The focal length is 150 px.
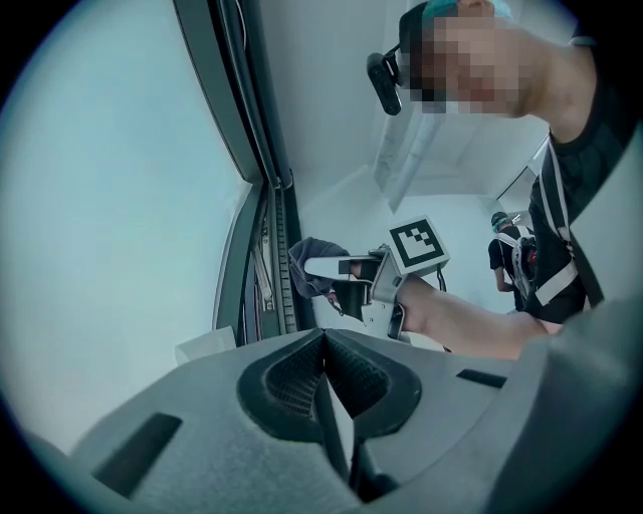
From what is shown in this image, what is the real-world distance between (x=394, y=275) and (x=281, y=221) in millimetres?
264

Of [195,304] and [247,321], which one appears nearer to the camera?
[195,304]

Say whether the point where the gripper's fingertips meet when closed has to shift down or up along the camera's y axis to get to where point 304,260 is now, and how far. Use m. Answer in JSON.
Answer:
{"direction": "up", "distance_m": 0.046}

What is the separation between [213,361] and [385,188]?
117.5 centimetres

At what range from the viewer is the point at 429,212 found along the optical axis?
1.76 metres

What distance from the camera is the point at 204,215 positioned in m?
0.23

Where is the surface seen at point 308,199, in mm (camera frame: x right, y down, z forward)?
(-37, -162, 420)

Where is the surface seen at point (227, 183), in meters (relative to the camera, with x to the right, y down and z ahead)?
(-0.210, -0.162, 0.289)

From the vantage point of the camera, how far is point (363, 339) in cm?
8.8

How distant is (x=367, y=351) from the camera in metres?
0.07

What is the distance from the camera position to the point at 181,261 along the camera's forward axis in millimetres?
176

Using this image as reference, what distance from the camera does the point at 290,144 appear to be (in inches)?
15.23

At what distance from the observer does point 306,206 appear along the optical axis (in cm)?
40.9

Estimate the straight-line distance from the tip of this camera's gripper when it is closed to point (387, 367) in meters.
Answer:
0.06

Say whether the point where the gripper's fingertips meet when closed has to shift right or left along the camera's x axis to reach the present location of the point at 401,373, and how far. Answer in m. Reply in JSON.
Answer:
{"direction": "right", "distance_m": 0.027}

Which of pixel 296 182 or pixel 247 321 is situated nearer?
pixel 247 321

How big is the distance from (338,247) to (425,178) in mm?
2828

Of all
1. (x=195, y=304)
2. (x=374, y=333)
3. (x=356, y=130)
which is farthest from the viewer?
(x=356, y=130)

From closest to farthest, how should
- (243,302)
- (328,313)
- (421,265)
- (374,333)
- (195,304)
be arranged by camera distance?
(421,265)
(374,333)
(195,304)
(243,302)
(328,313)

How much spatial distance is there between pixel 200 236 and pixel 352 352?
0.919ft

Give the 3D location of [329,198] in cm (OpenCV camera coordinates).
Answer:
(2.1, -16.5, 42.1)

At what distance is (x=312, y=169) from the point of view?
0.48 meters

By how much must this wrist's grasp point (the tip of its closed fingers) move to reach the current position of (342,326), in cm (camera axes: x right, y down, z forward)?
(3.2, 8.8, 17.3)

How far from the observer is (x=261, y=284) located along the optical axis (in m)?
0.28

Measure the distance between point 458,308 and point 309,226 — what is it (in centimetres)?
33.9

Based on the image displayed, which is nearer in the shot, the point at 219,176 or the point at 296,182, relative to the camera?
the point at 219,176

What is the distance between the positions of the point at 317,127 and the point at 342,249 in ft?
1.24
